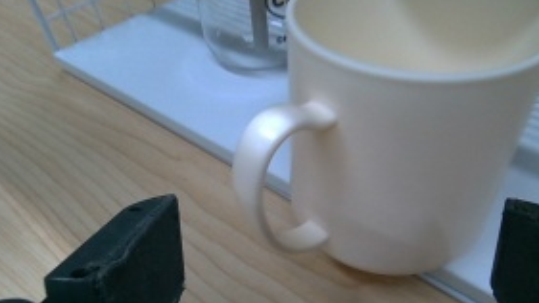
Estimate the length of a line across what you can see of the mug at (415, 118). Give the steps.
Physical size: about 7.8 cm
Edge pixels: (289, 74), (512, 152)
Apparent size = sqrt((512 - 289)^2 + (152 - 74)^2) = 236 px
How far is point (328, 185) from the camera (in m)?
0.149
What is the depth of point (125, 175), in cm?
23.7
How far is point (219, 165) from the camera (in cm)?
24.0
